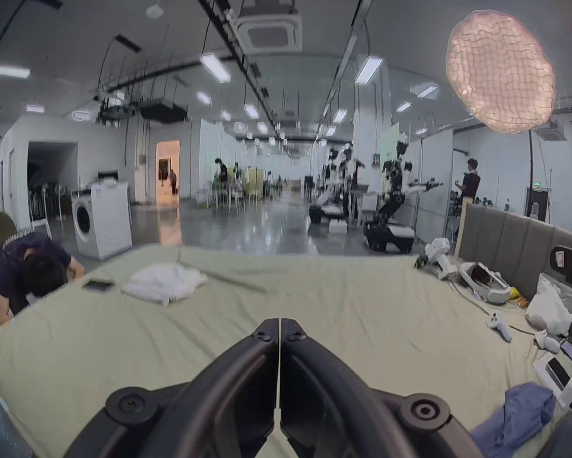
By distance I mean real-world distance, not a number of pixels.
Tell me the distance between the spot at pixel (x=151, y=157) and the spot at pixel (x=298, y=174).
Answer: 17.2 feet
For this photo, is the spot at pixel (x=298, y=174) or the spot at pixel (x=266, y=237) closer to the camera?
Answer: the spot at pixel (x=266, y=237)
Is it the spot at pixel (x=300, y=353) or the spot at pixel (x=304, y=134) that's farther from the camera?
Answer: the spot at pixel (x=304, y=134)
